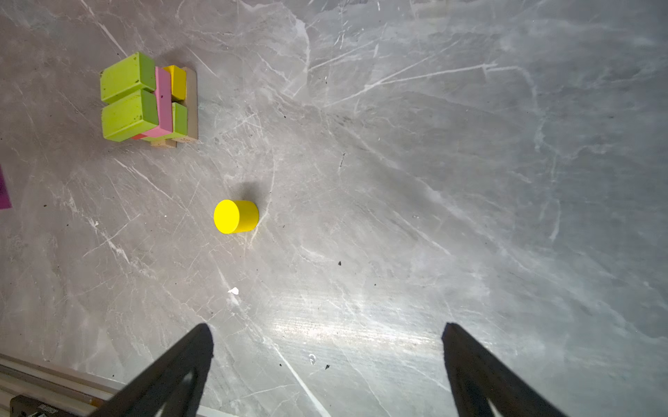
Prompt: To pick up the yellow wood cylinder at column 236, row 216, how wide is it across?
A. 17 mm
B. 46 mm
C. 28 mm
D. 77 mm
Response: C

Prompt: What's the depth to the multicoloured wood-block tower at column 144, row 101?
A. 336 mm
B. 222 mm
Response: B

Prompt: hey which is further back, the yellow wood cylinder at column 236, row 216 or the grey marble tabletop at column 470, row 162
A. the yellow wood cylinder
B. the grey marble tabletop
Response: A

